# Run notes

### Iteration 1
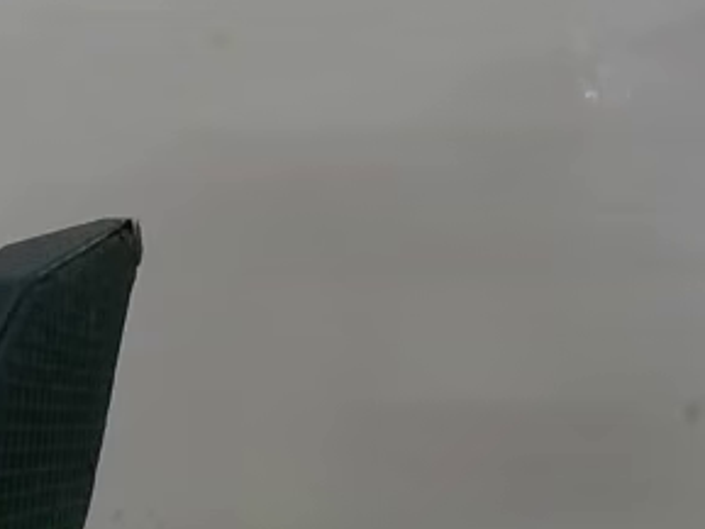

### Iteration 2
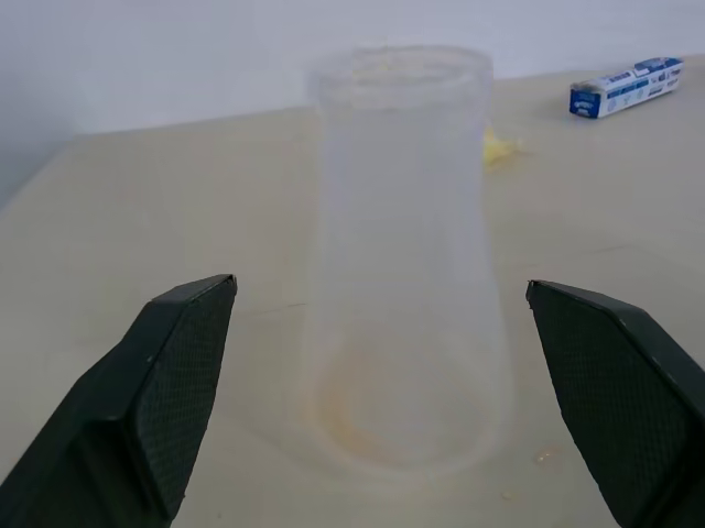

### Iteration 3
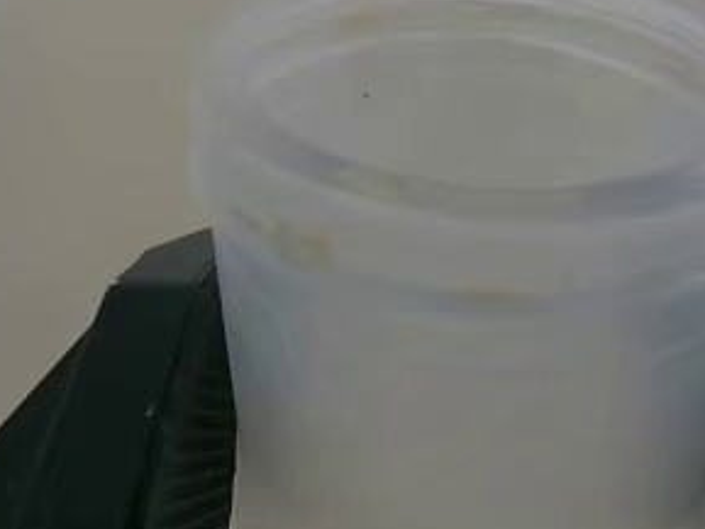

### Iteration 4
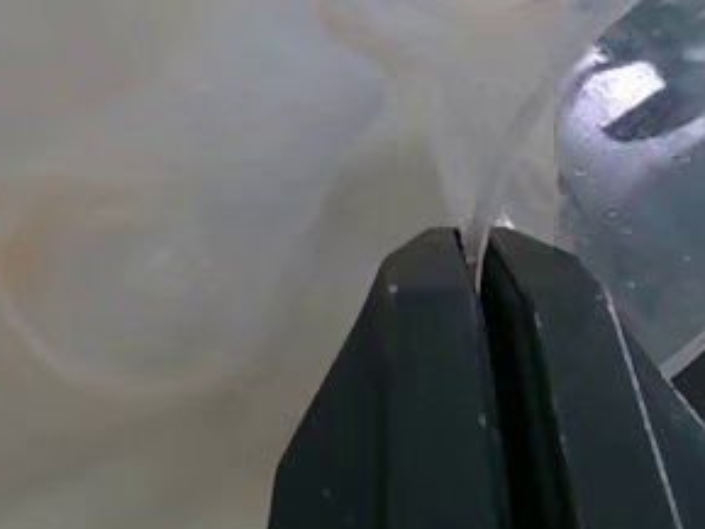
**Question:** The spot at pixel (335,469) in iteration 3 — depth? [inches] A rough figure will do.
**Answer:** 3 inches.

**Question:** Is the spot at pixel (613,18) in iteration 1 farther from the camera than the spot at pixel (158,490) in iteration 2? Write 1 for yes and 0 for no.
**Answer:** 1

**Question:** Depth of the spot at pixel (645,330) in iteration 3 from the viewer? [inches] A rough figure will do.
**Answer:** 3 inches.

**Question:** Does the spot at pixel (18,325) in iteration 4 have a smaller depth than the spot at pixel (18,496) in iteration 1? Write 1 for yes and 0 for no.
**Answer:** 0

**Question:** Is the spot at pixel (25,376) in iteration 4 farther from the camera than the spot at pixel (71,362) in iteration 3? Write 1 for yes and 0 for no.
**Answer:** 1

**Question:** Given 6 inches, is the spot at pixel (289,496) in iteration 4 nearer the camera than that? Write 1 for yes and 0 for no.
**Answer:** 1

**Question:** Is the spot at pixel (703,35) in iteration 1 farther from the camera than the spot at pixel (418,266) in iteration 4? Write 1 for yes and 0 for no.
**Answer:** 1

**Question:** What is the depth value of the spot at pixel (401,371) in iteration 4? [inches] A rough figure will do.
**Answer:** 3 inches.

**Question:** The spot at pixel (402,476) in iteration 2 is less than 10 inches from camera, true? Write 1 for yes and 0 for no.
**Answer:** 1

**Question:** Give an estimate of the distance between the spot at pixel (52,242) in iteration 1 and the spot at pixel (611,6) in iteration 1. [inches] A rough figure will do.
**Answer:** 9 inches.

